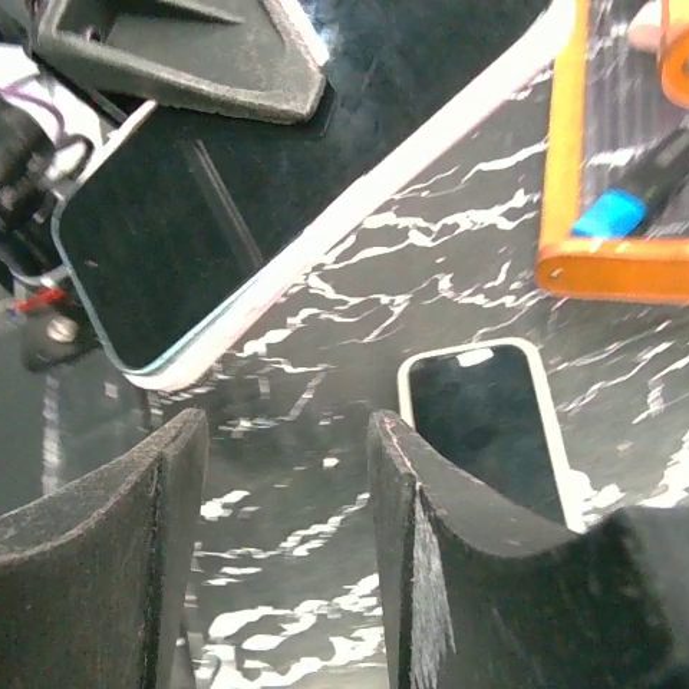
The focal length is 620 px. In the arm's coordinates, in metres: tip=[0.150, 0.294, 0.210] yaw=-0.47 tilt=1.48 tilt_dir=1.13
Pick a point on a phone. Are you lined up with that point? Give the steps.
Phone: pixel (490, 422)
Where the gripper would land if lowered straight down: (402, 602)
Offset right in the image ≈ 0.056 m
Offset up in the image ≈ 0.084 m
Image right, in the arm's axes = (cos(yaw), sin(yaw)) = (cos(-0.47), sin(-0.47)) = (0.892, -0.453)
Image up, in the arm's axes = (-sin(yaw), cos(yaw)) = (0.453, 0.892)
Move = offset right × image right + offset up × image up = 0.056 × (0.892, -0.453) + 0.084 × (0.453, 0.892) = (0.088, 0.050) m
Target = tip + move = (0.150, 0.294) + (0.088, 0.050) = (0.238, 0.344) m
Length of the move = √(0.088² + 0.050²) = 0.101 m
Lined up (within 0.02 m)? 0.101 ≥ 0.02, so no
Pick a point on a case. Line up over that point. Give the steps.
Case: pixel (211, 216)
Where the gripper would land if lowered straight down: (402, 602)
Offset right in the image ≈ -0.015 m
Offset up in the image ≈ 0.054 m
Image right, in the arm's axes = (cos(yaw), sin(yaw)) = (cos(-0.47), sin(-0.47)) = (0.892, -0.453)
Image up, in the arm's axes = (-sin(yaw), cos(yaw)) = (0.453, 0.892)
Move = offset right × image right + offset up × image up = -0.015 × (0.892, -0.453) + 0.054 × (0.453, 0.892) = (0.011, 0.055) m
Target = tip + move = (0.150, 0.294) + (0.011, 0.055) = (0.161, 0.349) m
Length of the move = √(0.011² + 0.055²) = 0.056 m
Lined up already (within 0.02 m)? 0.056 ≥ 0.02, so no
